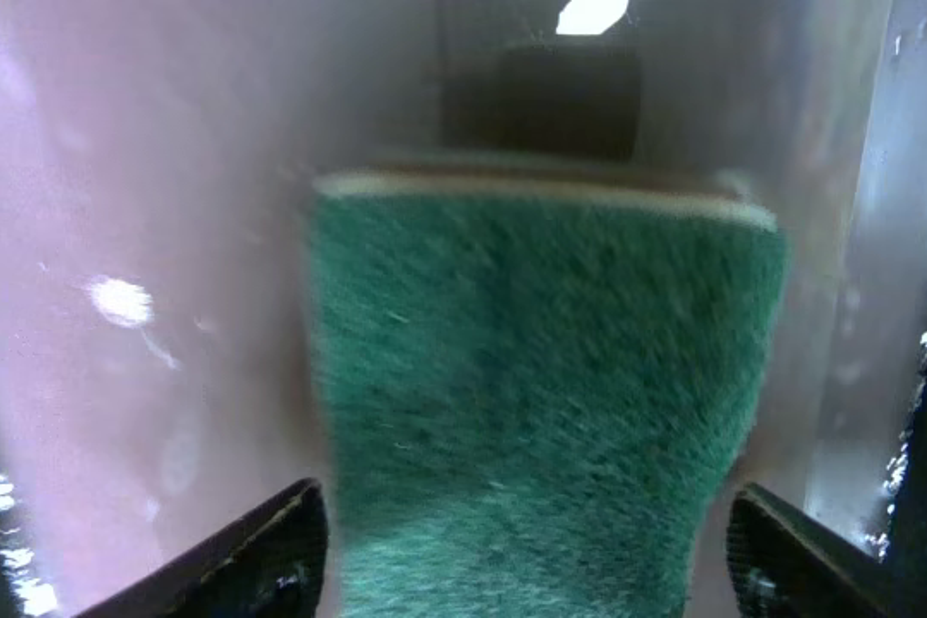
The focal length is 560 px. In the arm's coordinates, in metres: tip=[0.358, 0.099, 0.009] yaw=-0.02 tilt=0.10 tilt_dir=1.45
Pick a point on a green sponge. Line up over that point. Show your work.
Green sponge: at (543, 309)
Spot straight below the gripper: (524, 511)
Offset right in the image ≈ 0.002 m
Offset up in the image ≈ 0.040 m
Image right, in the arm's axes = (cos(yaw), sin(yaw)) = (cos(-0.02), sin(-0.02)) = (1.000, -0.020)
Image up, in the arm's axes = (-sin(yaw), cos(yaw)) = (0.020, 1.000)
Move = offset right × image right + offset up × image up = 0.002 × (1.000, -0.020) + 0.040 × (0.020, 1.000) = (0.003, 0.040) m
Target = tip + move = (0.358, 0.099) + (0.003, 0.040) = (0.361, 0.139) m
Distance to move = √(0.003² + 0.040²) = 0.040 m
Lined up before the move (within 0.02 m)? 0.040 ≥ 0.02, so no
